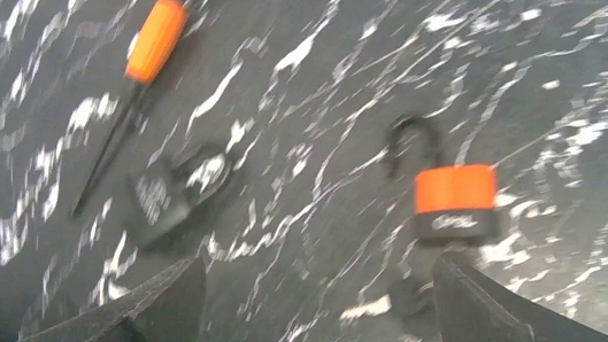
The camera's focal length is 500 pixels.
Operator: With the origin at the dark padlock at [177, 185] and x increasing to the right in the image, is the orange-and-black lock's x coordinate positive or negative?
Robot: positive
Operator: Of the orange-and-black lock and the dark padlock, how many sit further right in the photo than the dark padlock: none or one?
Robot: one
